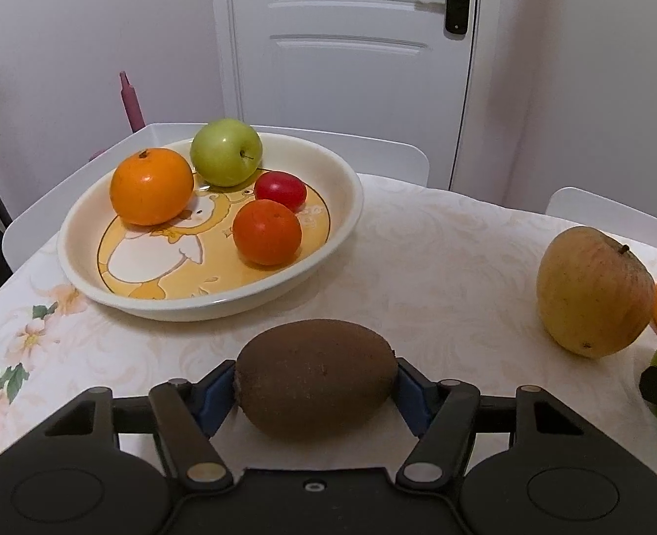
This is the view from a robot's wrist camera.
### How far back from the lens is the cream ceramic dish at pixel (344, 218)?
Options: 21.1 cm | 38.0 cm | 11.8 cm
21.1 cm

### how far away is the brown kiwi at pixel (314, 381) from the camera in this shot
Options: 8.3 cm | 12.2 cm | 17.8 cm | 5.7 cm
12.2 cm

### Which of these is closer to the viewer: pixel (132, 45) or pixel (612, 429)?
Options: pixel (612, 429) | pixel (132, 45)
pixel (612, 429)

